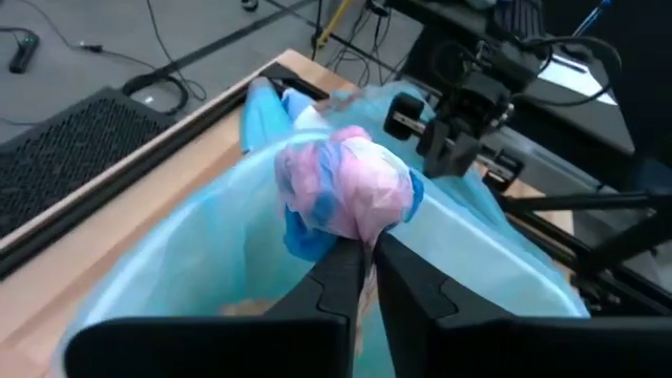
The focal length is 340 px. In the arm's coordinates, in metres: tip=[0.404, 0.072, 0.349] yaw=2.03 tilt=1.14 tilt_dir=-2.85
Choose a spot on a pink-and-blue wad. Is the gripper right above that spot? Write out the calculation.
Pink-and-blue wad: pixel (347, 194)
Going straight down, the gripper lands at: (370, 251)
Error right in the image ≈ -0.012 m
Error up in the image ≈ 0.009 m
Image right, in the arm's axes = (cos(yaw), sin(yaw)) = (cos(2.03), sin(2.03)) = (-0.443, 0.896)
Image up, in the arm's axes = (-sin(yaw), cos(yaw)) = (-0.896, -0.443)
Move = error right × image right + error up × image up = -0.012 × (-0.443, 0.896) + 0.009 × (-0.896, -0.443) = (-0.003, -0.015) m
New position = tip + move = (0.404, 0.072) + (-0.003, -0.015) = (0.401, 0.057) m
Length of the move = √((-0.003)² + (-0.015)²) = 0.015 m
Lined up (within 0.02 m)? 0.015 < 0.02, so yes
